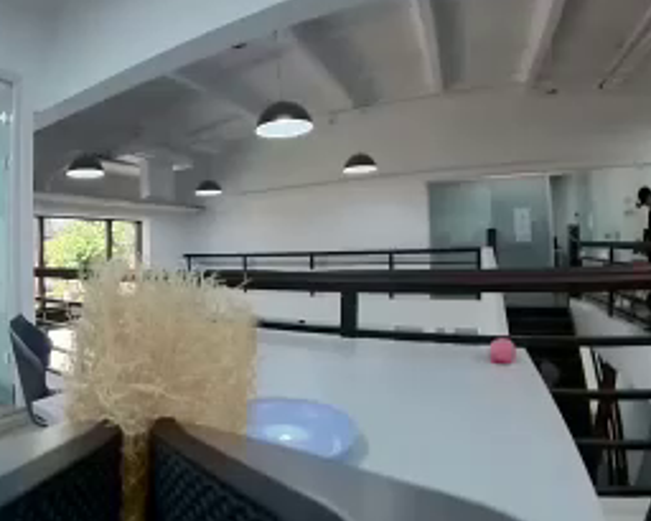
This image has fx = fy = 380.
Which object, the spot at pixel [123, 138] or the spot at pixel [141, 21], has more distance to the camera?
spot at pixel [123, 138]
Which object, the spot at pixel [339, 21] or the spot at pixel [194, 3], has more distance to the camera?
spot at pixel [339, 21]
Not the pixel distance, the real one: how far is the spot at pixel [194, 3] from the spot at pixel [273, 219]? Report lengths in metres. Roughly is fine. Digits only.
6.0
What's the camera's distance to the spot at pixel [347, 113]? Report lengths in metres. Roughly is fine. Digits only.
7.1
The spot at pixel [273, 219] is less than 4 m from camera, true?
no
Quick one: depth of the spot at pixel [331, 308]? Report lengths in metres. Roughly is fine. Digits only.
7.3
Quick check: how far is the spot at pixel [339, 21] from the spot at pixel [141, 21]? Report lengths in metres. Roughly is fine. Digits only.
3.2
